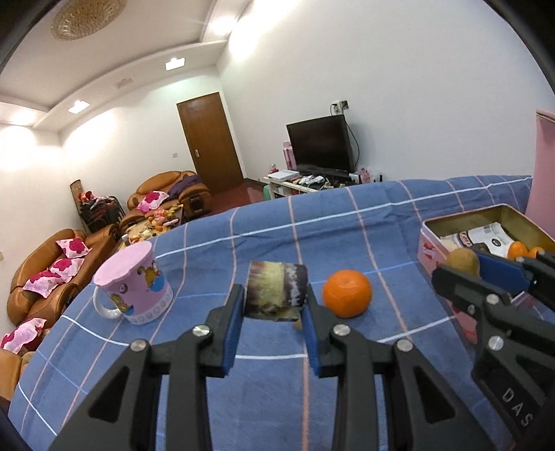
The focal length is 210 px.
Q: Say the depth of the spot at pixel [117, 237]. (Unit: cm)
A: 267.0
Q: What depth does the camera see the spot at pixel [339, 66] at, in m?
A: 1.154
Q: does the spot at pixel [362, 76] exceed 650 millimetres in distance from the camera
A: Yes
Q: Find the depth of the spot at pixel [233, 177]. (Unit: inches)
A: 169.1
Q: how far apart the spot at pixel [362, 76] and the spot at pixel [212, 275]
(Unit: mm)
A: 1549
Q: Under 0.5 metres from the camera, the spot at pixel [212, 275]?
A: Yes
